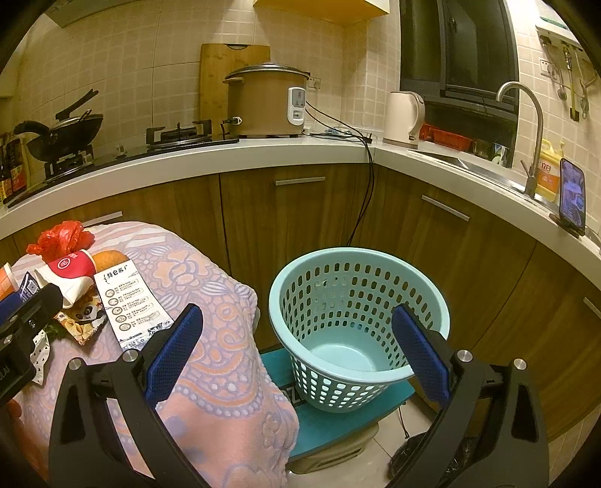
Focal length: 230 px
the spot at (292, 281) z-depth	37.4cm
the spot at (208, 106)/the spot at (120, 280) closer to camera	The spot at (120, 280)
camera depth of the spot at (194, 153)	40.0cm
measured depth of the spot at (450, 214)	47.0cm
the spot at (134, 158) depth (from camera)	39.7cm
